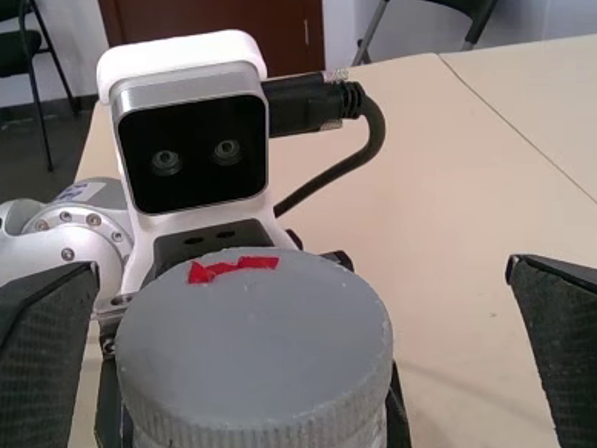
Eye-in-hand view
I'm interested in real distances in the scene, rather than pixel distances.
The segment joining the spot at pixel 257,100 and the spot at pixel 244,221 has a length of 5 centimetres.
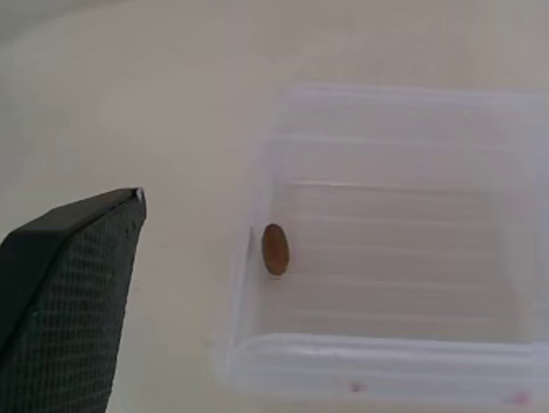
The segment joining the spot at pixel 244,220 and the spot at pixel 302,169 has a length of 3 centimetres.
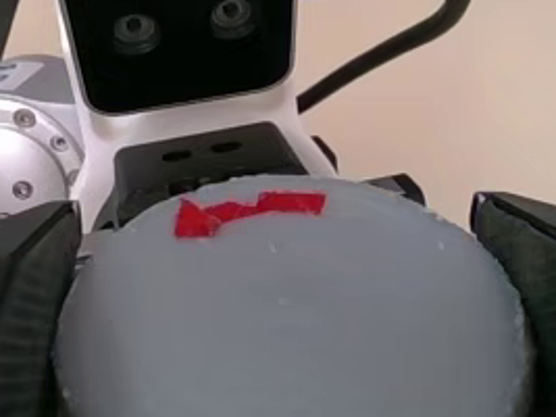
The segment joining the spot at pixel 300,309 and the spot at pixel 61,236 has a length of 3 centimetres.
